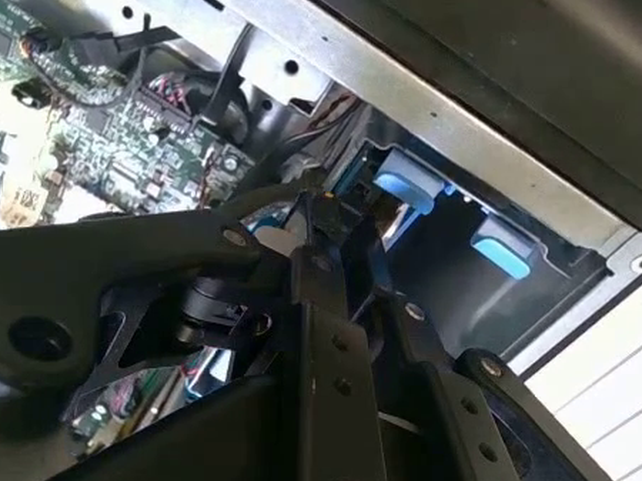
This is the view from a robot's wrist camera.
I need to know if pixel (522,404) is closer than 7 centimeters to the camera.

No

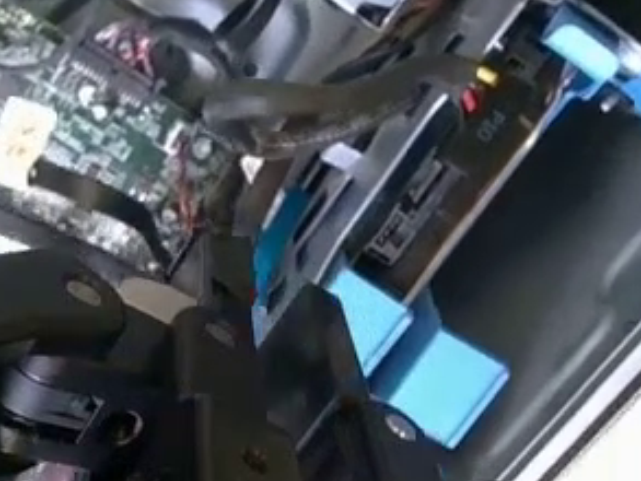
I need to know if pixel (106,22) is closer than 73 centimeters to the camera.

Yes

